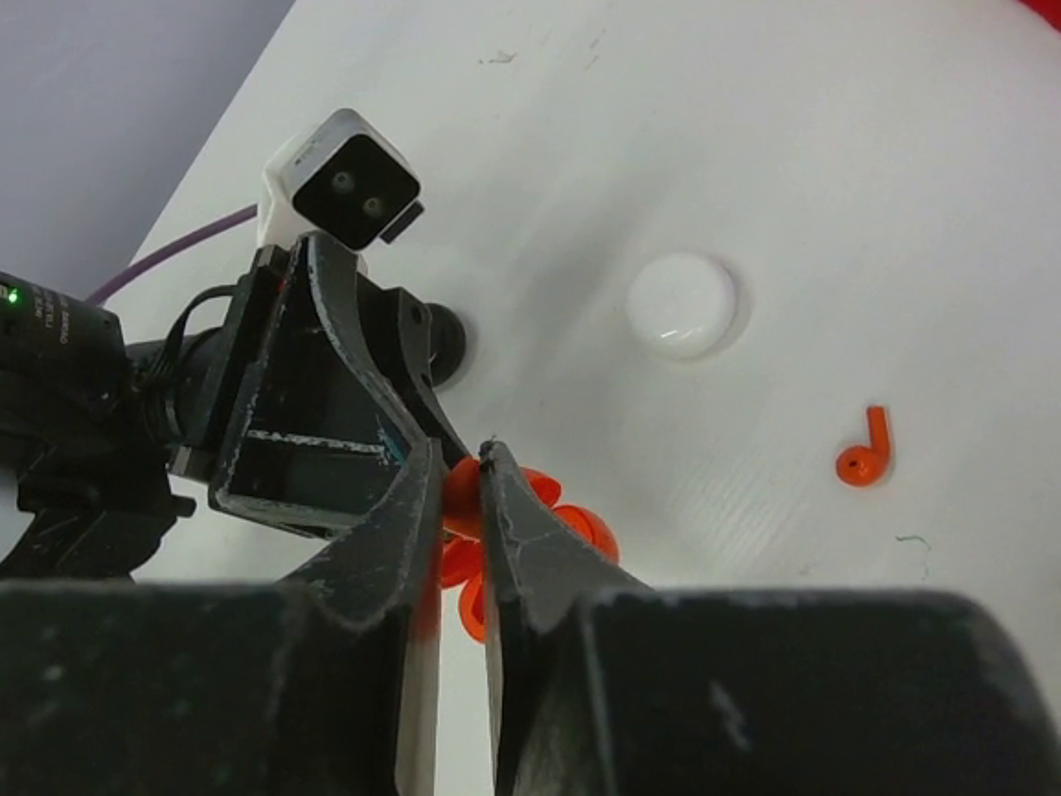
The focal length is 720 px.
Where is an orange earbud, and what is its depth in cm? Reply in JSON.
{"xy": [863, 464], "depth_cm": 26.2}
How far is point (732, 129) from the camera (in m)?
0.35
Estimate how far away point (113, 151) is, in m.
0.63
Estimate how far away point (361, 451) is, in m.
0.22
